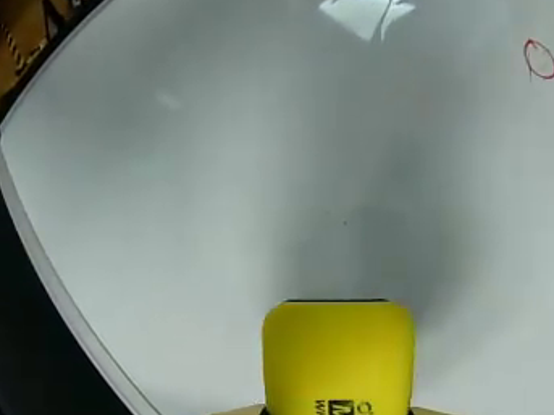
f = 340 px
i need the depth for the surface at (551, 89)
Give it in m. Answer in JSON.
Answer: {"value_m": 0.166}
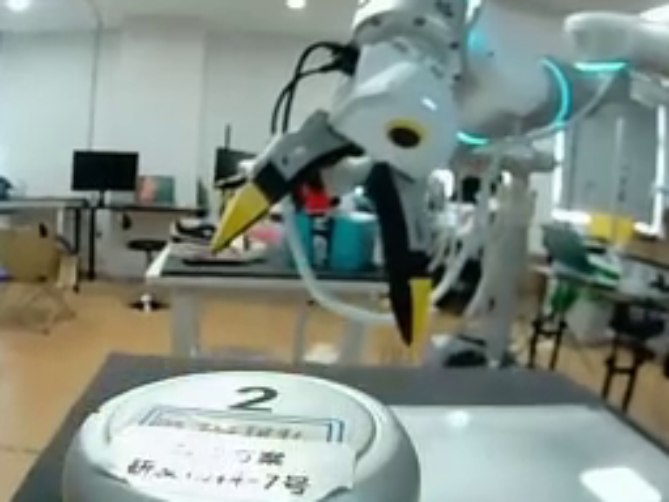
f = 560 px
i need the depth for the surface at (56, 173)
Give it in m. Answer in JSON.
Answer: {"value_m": 4.659}
